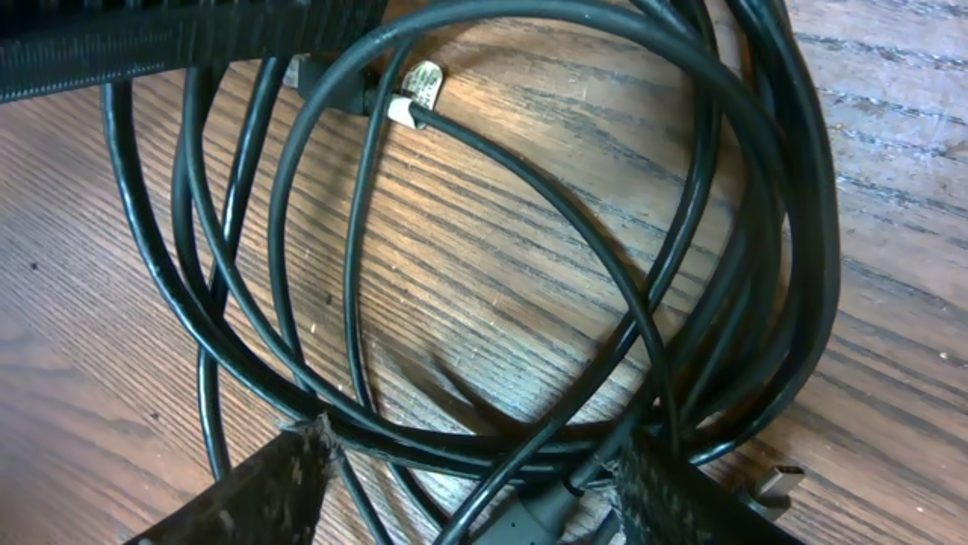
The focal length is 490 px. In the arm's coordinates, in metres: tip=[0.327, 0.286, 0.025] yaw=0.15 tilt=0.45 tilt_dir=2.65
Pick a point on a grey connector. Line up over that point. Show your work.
Grey connector: pixel (764, 497)
Going straight down, the gripper lands at: (527, 388)
Error right in the image ≈ 0.053 m
Error up in the image ≈ -0.011 m
Image right, in the arm's axes = (cos(yaw), sin(yaw)) = (cos(0.15), sin(0.15)) = (0.989, 0.149)
Image up, in the arm's axes = (-sin(yaw), cos(yaw)) = (-0.149, 0.989)
Move = error right × image right + error up × image up = 0.053 × (0.989, 0.149) + (-0.011) × (-0.149, 0.989) = (0.054, -0.003) m
Target = tip + move = (0.327, 0.286) + (0.054, -0.003) = (0.381, 0.283) m
Distance to move = √(0.054² + (-0.003)²) = 0.054 m
Lined up already (within 0.02 m)? 0.054 ≥ 0.02, so no
